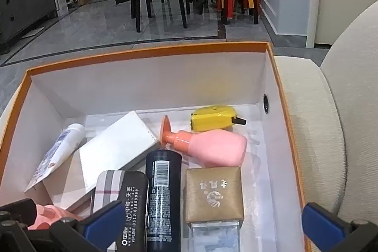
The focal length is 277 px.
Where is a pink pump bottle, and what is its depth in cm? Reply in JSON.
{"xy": [208, 146], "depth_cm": 29.8}
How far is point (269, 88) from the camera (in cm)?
29.7
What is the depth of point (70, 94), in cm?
31.8
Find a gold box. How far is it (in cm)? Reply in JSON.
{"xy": [214, 192], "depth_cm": 26.7}
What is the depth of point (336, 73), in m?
0.414
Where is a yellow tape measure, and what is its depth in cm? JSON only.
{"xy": [214, 117], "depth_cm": 31.1}
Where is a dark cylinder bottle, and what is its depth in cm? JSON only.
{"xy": [163, 207], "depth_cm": 27.6}
